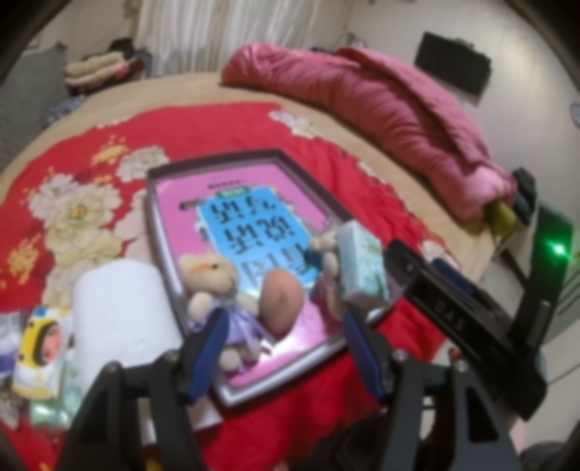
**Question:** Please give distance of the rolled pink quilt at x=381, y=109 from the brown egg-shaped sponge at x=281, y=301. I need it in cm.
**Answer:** about 65.8 cm

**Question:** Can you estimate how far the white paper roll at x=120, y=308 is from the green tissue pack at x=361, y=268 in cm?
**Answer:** about 18.1 cm

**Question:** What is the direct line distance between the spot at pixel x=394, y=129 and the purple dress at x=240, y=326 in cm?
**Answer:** about 64.7 cm

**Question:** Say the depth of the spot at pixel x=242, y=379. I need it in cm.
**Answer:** about 15.4 cm

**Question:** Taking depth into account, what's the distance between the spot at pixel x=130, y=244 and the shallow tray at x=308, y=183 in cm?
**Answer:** about 25.8 cm

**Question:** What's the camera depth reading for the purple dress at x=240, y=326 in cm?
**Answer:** about 15.5 cm

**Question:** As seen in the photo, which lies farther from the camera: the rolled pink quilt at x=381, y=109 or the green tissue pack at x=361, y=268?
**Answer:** the rolled pink quilt

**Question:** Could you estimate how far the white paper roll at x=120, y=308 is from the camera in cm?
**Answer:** about 10.6 cm

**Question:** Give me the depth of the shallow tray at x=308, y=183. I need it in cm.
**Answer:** about 32.3 cm

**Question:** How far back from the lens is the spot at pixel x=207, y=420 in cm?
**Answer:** about 9.5 cm

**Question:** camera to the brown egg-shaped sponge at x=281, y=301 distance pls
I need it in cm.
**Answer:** about 17.3 cm

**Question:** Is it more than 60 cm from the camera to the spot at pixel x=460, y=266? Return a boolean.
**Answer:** false

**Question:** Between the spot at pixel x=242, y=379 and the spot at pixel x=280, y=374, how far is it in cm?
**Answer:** about 3.0 cm

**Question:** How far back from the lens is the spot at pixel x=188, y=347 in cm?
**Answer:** about 8.1 cm

